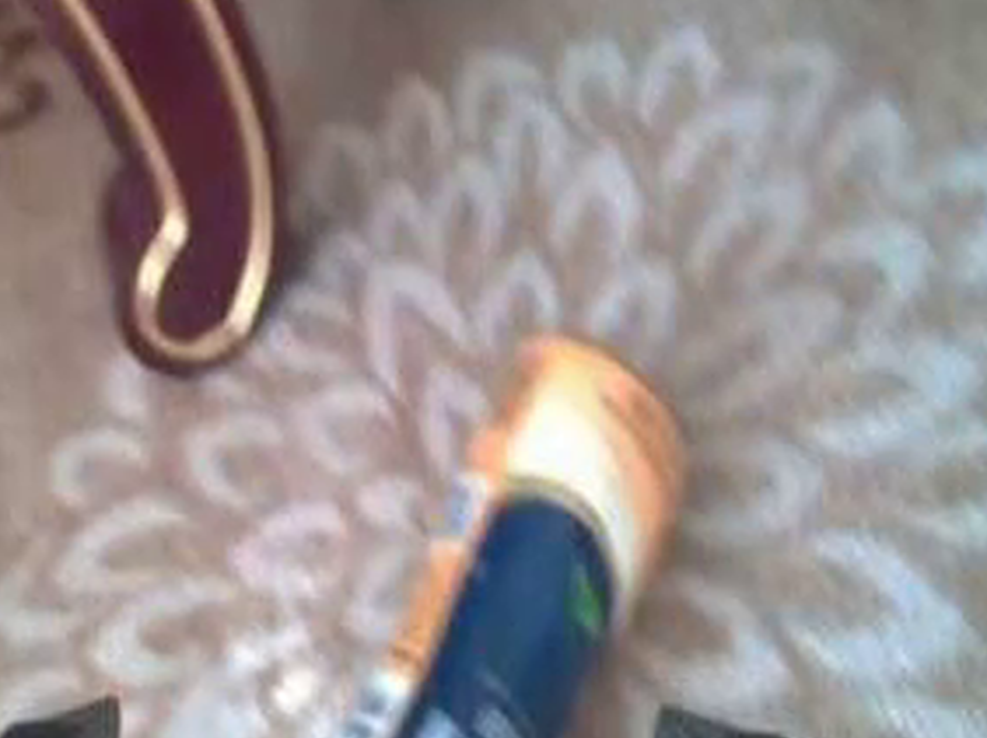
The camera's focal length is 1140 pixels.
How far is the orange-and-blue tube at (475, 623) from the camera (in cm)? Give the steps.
Physical span ≈ 5.5 cm
Endpoints: (412, 591), (586, 680)
Apparent span = sqrt((586 - 412)^2 + (680 - 591)^2) = 195 px
Distance from the camera = focal length * physical span / apparent span = 1140 * 5.5 / 195 = 32.2 cm
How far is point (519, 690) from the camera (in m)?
0.32
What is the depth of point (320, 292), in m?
0.51
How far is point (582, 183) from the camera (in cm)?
49.5
